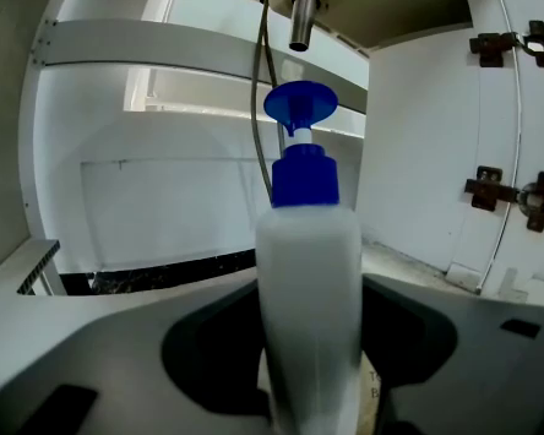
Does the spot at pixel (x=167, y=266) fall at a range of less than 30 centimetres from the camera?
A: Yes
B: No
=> B
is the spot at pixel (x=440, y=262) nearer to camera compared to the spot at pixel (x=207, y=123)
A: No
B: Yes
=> B
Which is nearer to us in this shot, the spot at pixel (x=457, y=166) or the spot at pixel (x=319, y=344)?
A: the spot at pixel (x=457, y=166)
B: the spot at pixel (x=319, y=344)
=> B
